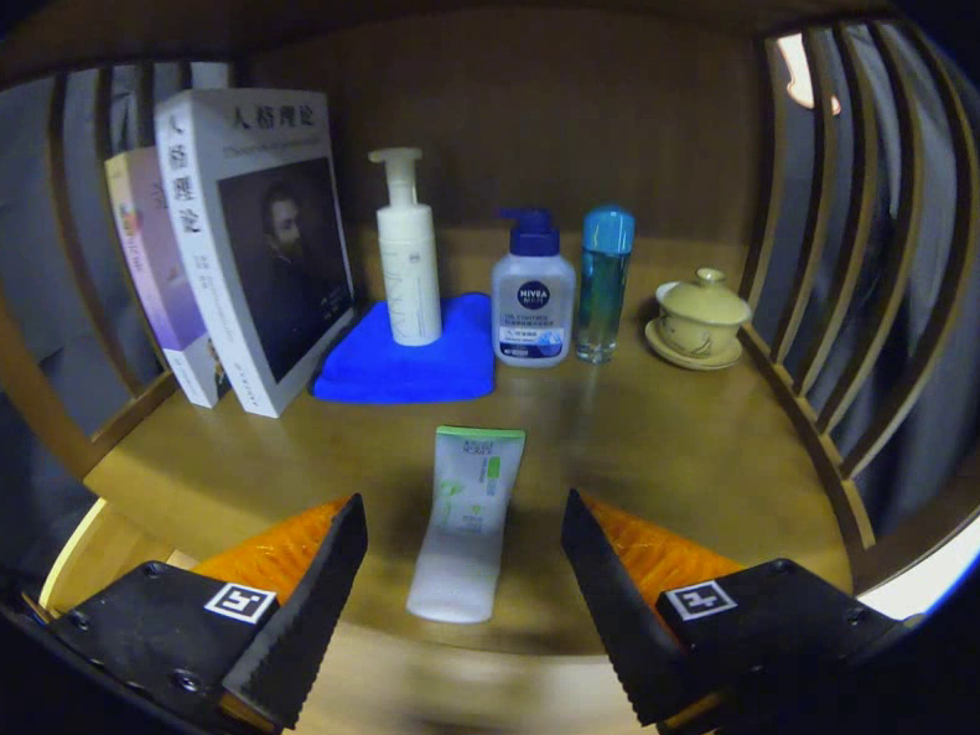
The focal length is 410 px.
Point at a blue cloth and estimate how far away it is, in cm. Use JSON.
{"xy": [380, 372], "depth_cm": 28.7}
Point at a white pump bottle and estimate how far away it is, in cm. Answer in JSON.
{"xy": [408, 257], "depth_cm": 28.8}
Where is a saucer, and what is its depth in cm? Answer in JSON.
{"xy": [678, 360], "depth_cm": 29.3}
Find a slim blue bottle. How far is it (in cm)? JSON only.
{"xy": [606, 226], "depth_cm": 25.1}
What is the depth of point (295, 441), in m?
0.252
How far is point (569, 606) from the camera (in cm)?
14.6
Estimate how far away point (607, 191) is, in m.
0.324
